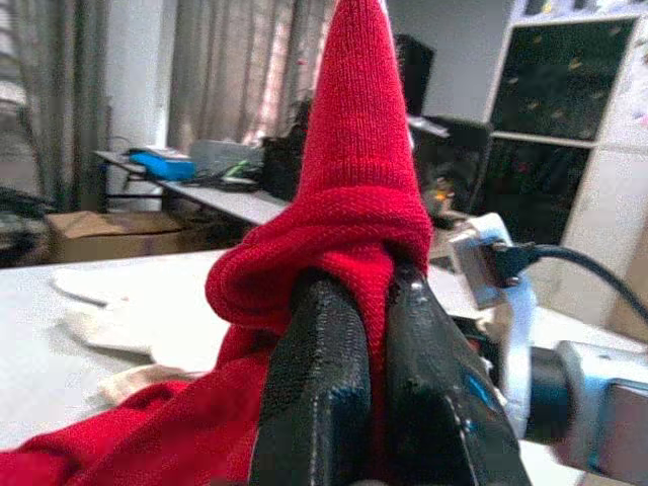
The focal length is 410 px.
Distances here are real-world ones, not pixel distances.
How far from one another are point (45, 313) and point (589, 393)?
562mm

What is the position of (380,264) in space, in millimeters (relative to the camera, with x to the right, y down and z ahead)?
(10, 4, 77)

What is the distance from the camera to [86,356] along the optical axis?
43.2 centimetres

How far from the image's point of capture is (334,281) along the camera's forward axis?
74 millimetres

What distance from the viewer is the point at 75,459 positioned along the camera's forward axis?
0.251 m

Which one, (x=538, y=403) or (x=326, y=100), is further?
(x=538, y=403)

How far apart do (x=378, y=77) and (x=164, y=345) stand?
38.8 centimetres

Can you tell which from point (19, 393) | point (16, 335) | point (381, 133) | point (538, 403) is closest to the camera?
point (381, 133)

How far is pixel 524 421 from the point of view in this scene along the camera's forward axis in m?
0.193

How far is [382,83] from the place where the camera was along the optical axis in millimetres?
90

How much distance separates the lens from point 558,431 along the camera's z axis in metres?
0.198

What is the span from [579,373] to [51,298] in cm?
59.7

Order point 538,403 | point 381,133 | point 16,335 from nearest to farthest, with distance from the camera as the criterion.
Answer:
point 381,133 → point 538,403 → point 16,335

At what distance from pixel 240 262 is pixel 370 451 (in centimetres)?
4.8

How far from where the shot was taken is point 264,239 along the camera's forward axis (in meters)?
0.090

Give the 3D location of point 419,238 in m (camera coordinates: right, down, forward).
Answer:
(0.019, -0.001, 0.084)

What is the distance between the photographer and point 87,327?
1.481ft

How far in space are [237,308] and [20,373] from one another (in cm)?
41.2

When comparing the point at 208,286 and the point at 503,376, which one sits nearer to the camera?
the point at 208,286

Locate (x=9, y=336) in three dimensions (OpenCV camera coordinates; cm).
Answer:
(-34.3, 9.9, 44.0)

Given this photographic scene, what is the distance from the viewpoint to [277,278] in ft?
0.294

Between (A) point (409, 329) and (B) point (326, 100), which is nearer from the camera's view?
(A) point (409, 329)

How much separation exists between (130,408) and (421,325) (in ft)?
1.047
